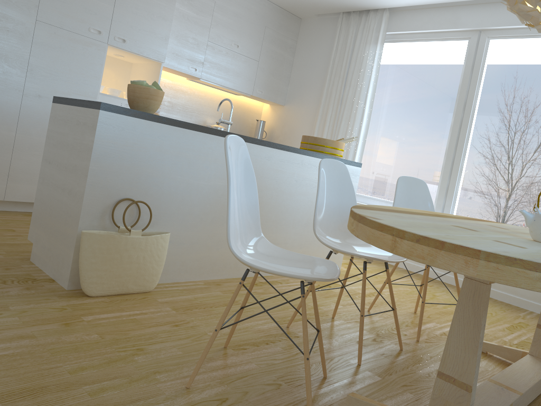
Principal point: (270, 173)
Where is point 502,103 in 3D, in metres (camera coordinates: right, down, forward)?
(2.17, -0.66, 4.39)

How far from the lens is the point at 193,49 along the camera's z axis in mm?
4997

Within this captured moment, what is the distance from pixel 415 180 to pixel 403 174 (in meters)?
1.91

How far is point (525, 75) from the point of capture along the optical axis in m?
4.27

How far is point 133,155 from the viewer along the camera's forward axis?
247 cm

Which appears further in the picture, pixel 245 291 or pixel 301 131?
pixel 301 131

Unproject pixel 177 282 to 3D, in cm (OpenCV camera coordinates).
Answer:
(-56, 65, 281)

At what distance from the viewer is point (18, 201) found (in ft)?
12.7

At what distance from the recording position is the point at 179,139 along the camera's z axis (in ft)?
8.72

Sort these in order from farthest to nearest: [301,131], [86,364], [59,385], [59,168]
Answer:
[301,131]
[59,168]
[86,364]
[59,385]

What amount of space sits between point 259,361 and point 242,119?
4.49m

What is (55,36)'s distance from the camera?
12.5 ft

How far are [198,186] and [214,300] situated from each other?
67 cm

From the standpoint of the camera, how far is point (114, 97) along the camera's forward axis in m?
4.26

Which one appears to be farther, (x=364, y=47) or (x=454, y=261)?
(x=364, y=47)

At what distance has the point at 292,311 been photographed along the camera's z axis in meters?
2.69

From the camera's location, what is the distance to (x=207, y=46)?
5122 millimetres

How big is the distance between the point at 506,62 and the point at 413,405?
11.9 feet

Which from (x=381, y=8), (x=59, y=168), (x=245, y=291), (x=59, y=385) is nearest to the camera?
(x=59, y=385)

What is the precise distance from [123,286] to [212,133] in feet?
3.30

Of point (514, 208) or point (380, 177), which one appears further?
point (380, 177)

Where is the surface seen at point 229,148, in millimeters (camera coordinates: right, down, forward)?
(-150, -90, 1709)

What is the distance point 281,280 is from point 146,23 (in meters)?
2.68
